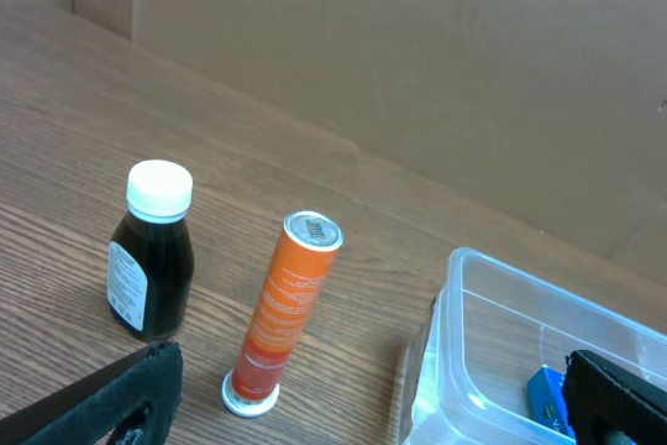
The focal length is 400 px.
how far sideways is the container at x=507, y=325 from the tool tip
Laterally, the container at x=507, y=325 lies away from the gripper tips by 4.0 in to the right.
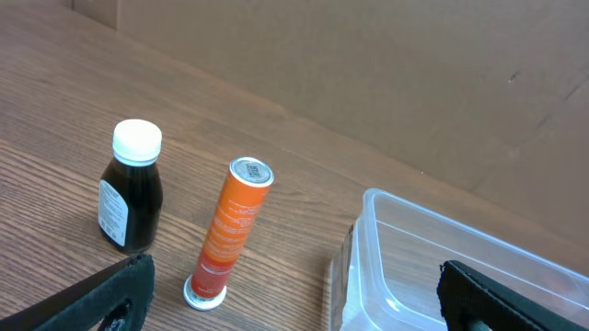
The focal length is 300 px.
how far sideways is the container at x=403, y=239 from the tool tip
Laterally, the container at x=403, y=239 lies away from the gripper tips by 4.2 in to the right.
